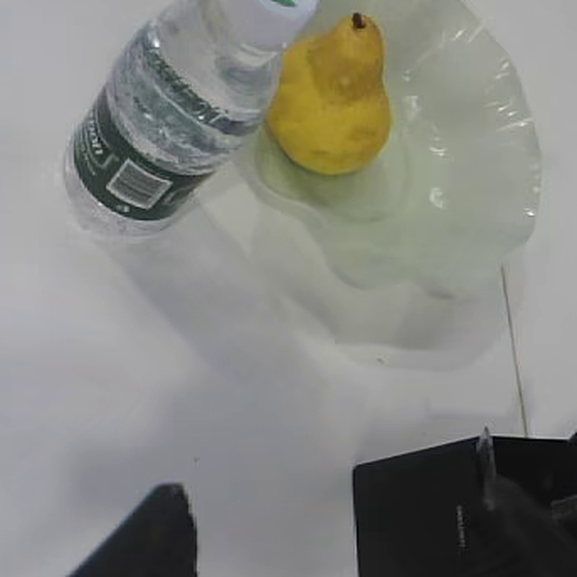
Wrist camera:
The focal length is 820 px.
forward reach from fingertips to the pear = 35 centimeters
